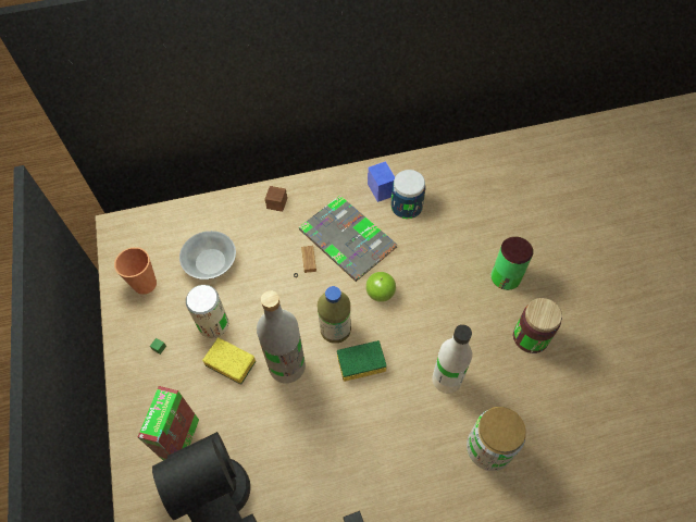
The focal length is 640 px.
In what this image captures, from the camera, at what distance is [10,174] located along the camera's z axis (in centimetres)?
234.5

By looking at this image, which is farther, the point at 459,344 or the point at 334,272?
the point at 334,272

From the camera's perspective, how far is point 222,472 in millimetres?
849

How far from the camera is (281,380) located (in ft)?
4.217

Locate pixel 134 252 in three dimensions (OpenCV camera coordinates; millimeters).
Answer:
(-455, -17, 1364)

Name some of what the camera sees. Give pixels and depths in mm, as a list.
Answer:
- cube [276, 198]: 1484 mm
- jar [537, 325]: 1228 mm
- can [207, 311]: 1249 mm
- bottle [334, 315]: 1239 mm

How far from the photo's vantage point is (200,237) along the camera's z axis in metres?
1.448

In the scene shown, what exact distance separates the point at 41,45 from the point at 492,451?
1.112m

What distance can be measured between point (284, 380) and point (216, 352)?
0.491ft

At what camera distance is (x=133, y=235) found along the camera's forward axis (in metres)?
1.485

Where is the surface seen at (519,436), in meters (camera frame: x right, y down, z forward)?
(0.297, 0.304, 1.110)

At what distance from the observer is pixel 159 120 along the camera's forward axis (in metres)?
1.435

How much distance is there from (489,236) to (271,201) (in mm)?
511

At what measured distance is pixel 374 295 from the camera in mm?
1351

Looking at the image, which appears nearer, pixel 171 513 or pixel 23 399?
pixel 171 513

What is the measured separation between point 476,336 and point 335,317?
1.040 feet

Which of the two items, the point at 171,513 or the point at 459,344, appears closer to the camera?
the point at 171,513

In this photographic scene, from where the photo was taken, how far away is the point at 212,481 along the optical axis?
84.5 cm
